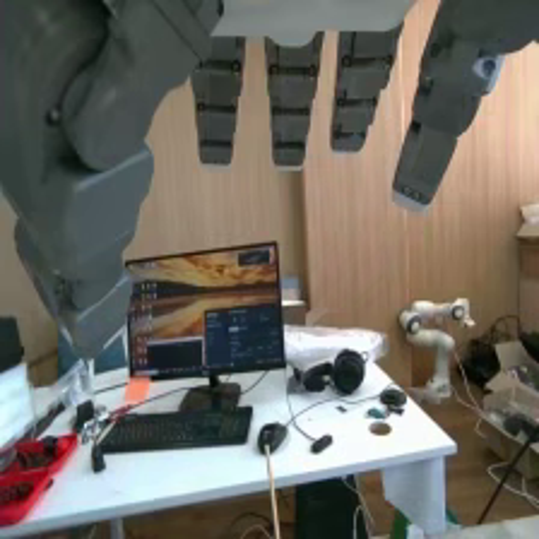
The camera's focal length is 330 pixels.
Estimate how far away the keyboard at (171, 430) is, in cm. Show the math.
Physical span ≈ 42.6 cm
Edge pixels: (108, 435), (248, 425)
Apparent span = √((248 - 108)² + (435 - 425)²) = 140 px
Distance from the camera = focal length · physical span / apparent span = 330 · 42.6 / 140 = 100.4 cm
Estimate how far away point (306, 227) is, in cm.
270.3
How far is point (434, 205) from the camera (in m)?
2.915
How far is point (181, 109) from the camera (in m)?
2.824
